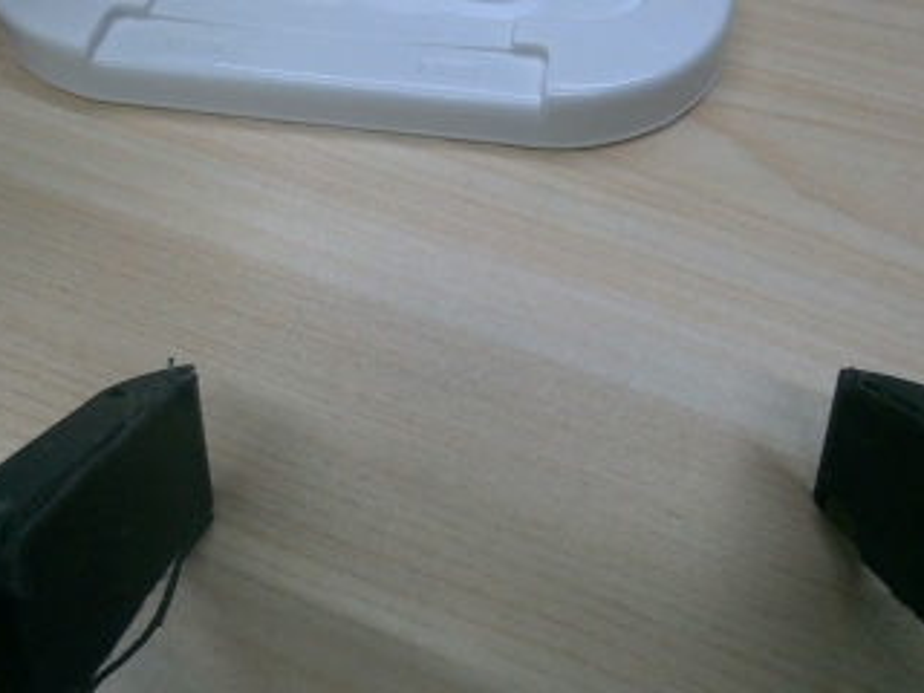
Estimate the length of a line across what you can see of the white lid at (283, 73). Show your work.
Physical size ~ 14.6 cm
Endpoints: (38, 73), (717, 73)
Size in the image = 717 - 38 = 679 px
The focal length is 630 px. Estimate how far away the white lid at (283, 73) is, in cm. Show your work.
Depth = focal length * physical size / size in the image = 630 * 14.6 / 679 = 13.5 cm
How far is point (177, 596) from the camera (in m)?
0.091
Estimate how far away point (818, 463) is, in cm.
10.0
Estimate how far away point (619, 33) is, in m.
0.128
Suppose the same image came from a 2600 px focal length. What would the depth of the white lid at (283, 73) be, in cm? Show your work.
Depth = focal length * physical size / size in the image = 2600 * 14.6 / 679 = 55.9 cm
